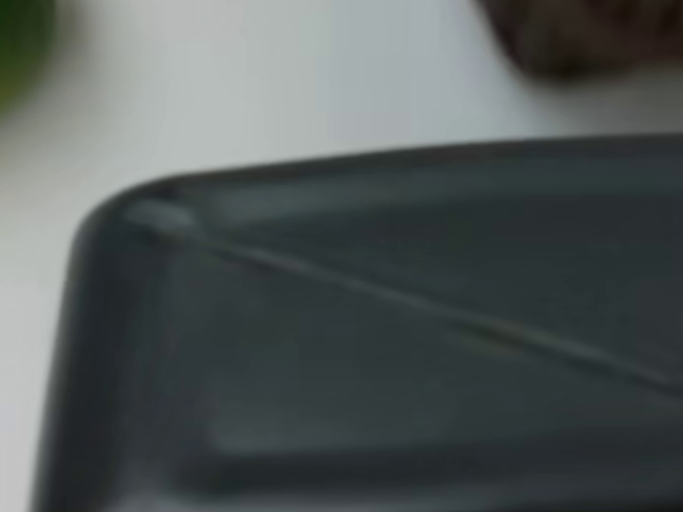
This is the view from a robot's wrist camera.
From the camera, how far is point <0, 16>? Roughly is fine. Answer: 29cm
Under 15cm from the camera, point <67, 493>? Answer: Yes
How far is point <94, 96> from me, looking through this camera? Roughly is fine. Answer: 32cm
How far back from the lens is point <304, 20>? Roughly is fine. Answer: 33cm
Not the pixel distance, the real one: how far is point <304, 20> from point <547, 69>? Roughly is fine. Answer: 8cm
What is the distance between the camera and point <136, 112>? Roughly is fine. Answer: 32cm
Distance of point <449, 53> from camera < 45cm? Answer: Yes
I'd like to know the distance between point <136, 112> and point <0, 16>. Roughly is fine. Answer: 5cm
